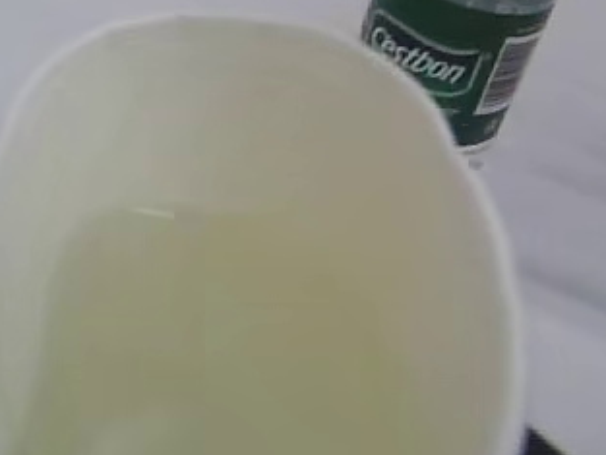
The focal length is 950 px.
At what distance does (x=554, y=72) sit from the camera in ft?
1.578

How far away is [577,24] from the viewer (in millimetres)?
540

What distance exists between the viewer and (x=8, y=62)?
353 millimetres

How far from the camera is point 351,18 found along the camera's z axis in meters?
0.472

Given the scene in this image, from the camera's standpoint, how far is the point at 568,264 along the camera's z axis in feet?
1.153

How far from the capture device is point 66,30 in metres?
0.385

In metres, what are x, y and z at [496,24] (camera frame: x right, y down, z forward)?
(0.062, -0.065, 0.311)

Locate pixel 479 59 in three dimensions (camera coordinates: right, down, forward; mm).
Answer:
(57, -55, 317)

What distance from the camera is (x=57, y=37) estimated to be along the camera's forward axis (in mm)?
378

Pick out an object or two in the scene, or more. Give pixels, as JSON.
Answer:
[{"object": "cup", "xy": [2, 320]}]

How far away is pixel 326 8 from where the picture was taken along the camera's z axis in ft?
1.554

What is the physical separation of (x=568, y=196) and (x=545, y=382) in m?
0.115
